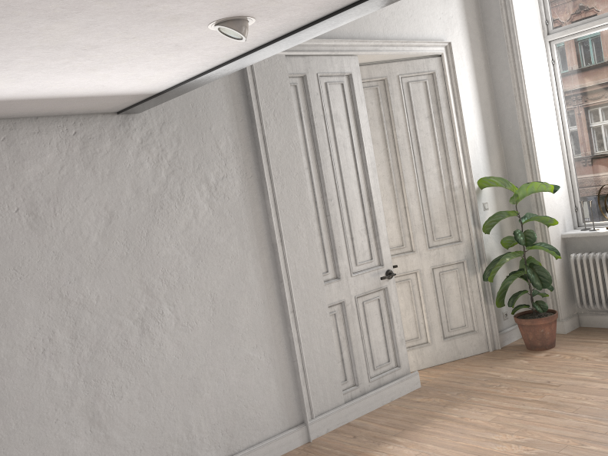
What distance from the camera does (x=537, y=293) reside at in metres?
6.28

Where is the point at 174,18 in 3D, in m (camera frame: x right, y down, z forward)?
(-0.45, -0.73, 2.36)

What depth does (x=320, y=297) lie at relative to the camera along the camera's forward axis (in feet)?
16.9

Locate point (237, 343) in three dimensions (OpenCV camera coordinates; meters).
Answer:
(-0.45, 0.78, 4.66)

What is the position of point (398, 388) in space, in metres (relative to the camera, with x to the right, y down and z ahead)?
(0.77, 1.30, 5.56)

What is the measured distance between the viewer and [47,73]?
9.40 ft

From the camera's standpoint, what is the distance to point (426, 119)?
20.5 feet

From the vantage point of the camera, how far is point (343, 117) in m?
5.46

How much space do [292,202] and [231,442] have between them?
1723 mm

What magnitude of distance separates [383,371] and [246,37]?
12.0 ft

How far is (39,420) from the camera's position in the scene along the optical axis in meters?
3.82

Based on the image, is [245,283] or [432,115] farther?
[432,115]

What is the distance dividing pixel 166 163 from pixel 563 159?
421 cm

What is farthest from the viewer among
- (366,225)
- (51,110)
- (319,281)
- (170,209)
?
(366,225)

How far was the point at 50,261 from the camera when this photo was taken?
3911mm

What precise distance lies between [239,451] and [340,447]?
692mm

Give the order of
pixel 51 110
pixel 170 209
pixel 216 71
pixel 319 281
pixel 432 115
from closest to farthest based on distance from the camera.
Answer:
1. pixel 216 71
2. pixel 51 110
3. pixel 170 209
4. pixel 319 281
5. pixel 432 115

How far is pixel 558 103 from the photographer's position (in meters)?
6.70

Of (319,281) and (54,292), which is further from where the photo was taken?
(319,281)

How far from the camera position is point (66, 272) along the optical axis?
3962mm

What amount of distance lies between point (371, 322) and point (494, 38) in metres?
3.13

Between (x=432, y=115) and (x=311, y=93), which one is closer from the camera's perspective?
(x=311, y=93)

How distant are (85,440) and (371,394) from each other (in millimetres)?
2260
